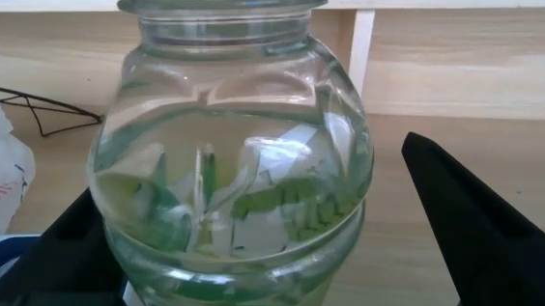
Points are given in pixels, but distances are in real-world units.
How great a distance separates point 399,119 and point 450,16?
139 millimetres

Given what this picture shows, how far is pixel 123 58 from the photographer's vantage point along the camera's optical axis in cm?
47.0

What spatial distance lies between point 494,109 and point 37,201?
0.578m

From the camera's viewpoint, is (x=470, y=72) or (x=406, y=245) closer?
(x=406, y=245)

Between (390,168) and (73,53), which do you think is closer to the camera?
(390,168)

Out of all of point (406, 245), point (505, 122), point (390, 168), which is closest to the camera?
point (406, 245)

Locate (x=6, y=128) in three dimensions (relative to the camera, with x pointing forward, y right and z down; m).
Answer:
(0.305, -0.266, -0.024)

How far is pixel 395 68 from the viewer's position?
43.4 cm

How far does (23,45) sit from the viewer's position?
1.568ft

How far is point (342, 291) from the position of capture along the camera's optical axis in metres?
0.234

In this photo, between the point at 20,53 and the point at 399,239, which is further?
the point at 20,53

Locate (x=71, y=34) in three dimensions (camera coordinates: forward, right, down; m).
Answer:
(0.459, -0.299, -0.177)

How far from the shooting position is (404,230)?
0.929 ft

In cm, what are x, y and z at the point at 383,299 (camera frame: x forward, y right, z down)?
(22.8, 7.9, 10.5)

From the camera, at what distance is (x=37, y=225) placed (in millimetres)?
290

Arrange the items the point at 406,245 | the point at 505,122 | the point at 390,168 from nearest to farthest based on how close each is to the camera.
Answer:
the point at 406,245
the point at 390,168
the point at 505,122

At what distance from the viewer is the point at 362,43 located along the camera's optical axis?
324 millimetres

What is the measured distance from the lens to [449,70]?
0.425 metres

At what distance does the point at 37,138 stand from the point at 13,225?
0.181 m

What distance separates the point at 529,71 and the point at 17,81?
29.81 inches

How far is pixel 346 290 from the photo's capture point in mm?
234

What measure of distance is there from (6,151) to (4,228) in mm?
80

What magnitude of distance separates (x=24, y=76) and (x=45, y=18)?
0.122 meters
